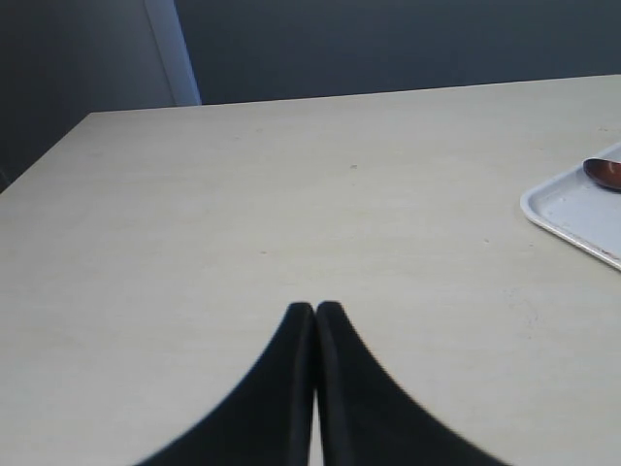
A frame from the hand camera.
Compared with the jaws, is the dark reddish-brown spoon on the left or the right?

right

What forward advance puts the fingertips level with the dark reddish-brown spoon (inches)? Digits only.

12.6

